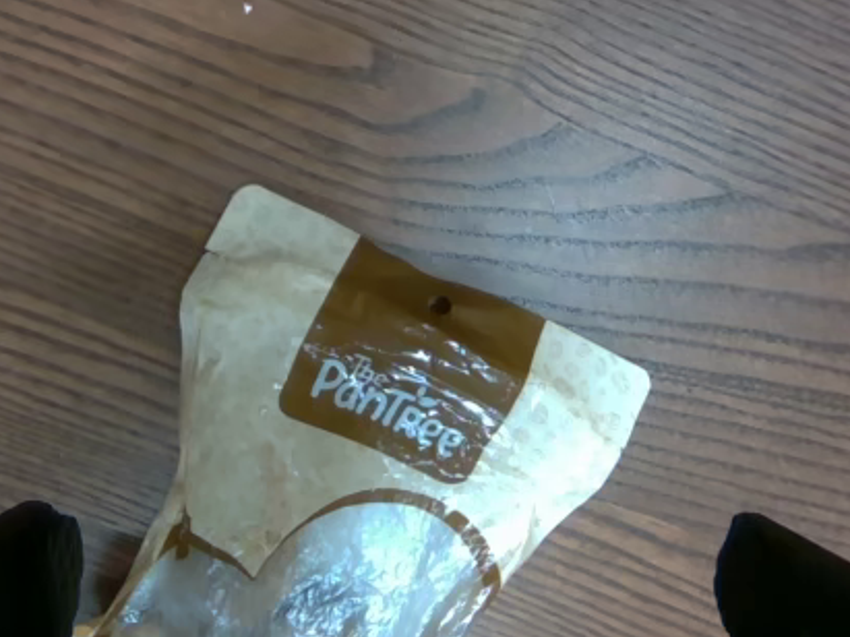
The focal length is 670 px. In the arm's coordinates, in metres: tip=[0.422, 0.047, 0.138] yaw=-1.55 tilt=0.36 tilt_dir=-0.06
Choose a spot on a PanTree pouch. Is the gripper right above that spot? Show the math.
PanTree pouch: pixel (406, 418)
Spot straight below the gripper: (380, 375)
Error right in the image ≈ 0.009 m
Error up in the image ≈ -0.015 m
Image right, in the arm's axes = (cos(yaw), sin(yaw)) = (cos(-1.55), sin(-1.55)) = (0.021, -1.000)
Image up, in the arm's axes = (-sin(yaw), cos(yaw)) = (1.000, 0.021)
Move = error right × image right + error up × image up = 0.009 × (0.021, -1.000) + (-0.015) × (1.000, 0.021) = (-0.015, -0.009) m
Target = tip + move = (0.422, 0.047) + (-0.015, -0.009) = (0.407, 0.038) m
Length of the move = √((-0.015)² + (-0.009)²) = 0.017 m
Lined up (within 0.02 m)? 0.017 < 0.02, so yes
